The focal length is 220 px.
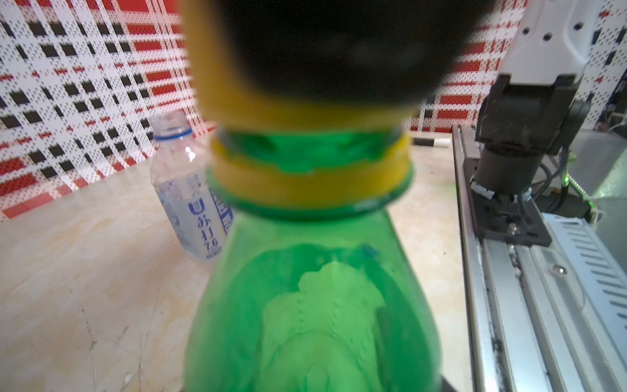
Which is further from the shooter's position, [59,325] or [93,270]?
[93,270]

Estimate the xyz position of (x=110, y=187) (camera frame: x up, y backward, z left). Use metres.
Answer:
(0.010, -0.460, 0.431)

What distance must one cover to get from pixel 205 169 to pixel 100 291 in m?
0.192

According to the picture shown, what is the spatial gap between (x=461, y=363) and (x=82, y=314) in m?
0.360

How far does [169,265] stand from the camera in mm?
271

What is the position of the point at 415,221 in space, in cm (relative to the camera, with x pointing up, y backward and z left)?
(-3.5, -30.2, -13.5)

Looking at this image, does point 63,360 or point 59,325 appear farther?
point 59,325

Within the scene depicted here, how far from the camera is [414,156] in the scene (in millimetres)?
458

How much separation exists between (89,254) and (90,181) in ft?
1.134

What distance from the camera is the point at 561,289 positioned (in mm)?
210

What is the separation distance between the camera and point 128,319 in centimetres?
21.9

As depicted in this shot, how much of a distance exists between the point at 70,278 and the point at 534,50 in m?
0.564

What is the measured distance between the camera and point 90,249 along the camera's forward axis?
309mm

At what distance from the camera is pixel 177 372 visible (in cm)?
17.8

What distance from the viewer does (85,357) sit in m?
0.194

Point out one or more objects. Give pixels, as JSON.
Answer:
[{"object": "green bottle", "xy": [305, 305]}, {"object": "clear bottle", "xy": [189, 204]}]

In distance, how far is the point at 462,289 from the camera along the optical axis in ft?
0.719

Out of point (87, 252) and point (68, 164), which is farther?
point (68, 164)
